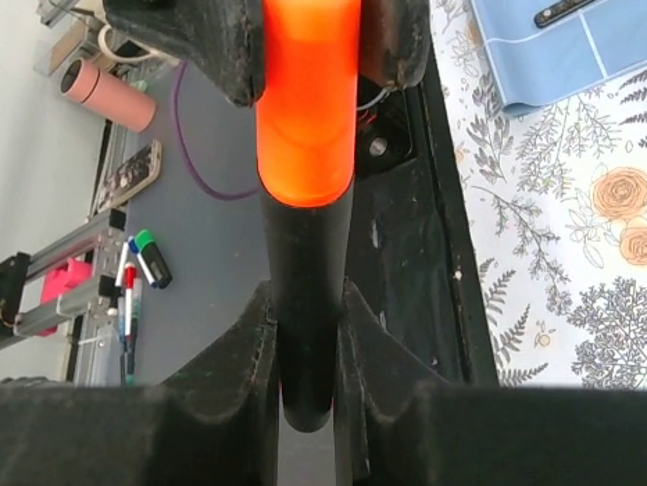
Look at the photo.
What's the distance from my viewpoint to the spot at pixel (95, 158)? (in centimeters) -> approx. 259.6 cm
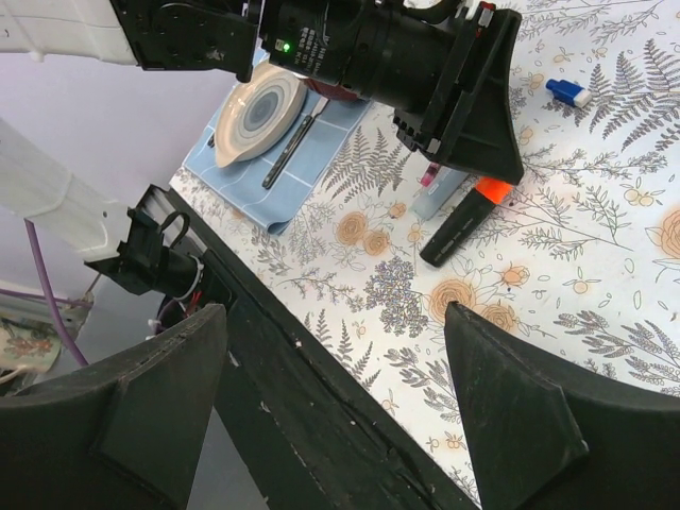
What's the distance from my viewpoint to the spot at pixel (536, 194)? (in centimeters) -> approx. 34.3 cm
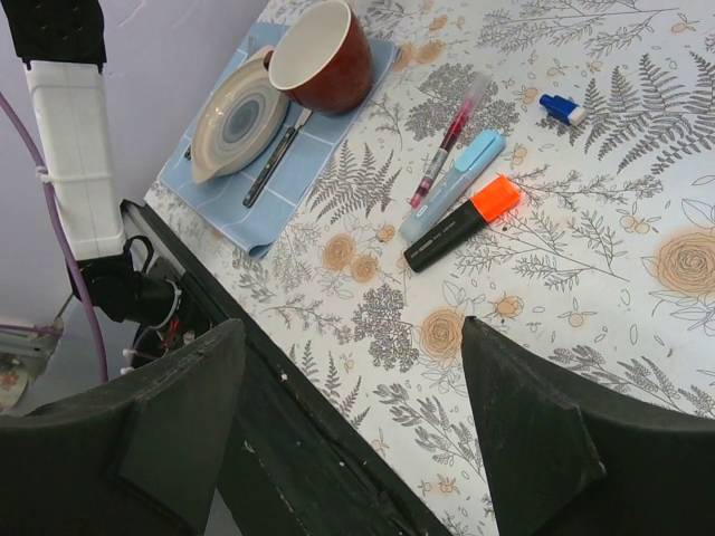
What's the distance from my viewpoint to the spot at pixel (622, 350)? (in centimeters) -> approx. 27.5 cm
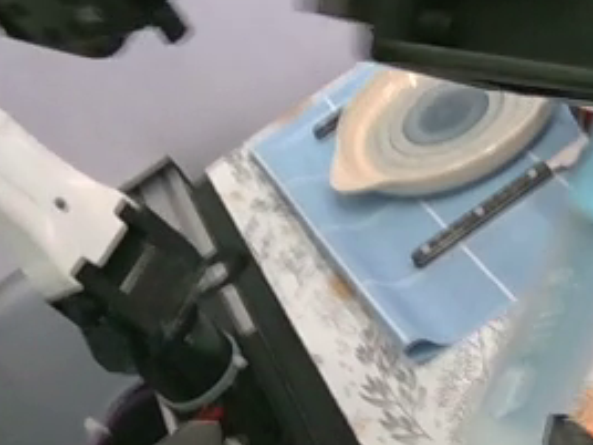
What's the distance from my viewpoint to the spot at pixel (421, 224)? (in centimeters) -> approx. 62.9 cm
